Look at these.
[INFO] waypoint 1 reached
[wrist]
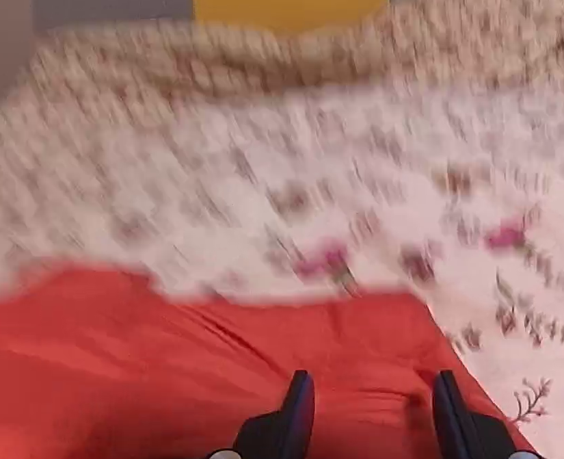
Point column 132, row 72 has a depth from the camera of seventy-seven centimetres.
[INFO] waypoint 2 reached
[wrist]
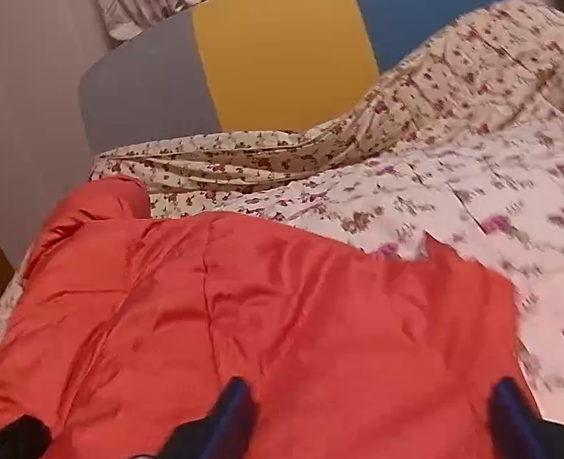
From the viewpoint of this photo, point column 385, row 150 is ninety-one centimetres away.
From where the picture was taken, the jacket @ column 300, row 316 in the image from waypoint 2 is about sixteen centimetres away.
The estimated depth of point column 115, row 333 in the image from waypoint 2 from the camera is seventeen centimetres.
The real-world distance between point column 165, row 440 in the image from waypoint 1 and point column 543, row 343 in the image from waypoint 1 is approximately sixteen centimetres.
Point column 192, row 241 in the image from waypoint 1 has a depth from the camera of twenty-four centimetres.
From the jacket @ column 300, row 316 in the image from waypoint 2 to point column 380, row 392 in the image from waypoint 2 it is five centimetres.
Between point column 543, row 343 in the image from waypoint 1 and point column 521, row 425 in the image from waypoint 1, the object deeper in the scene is point column 543, row 343 in the image from waypoint 1.
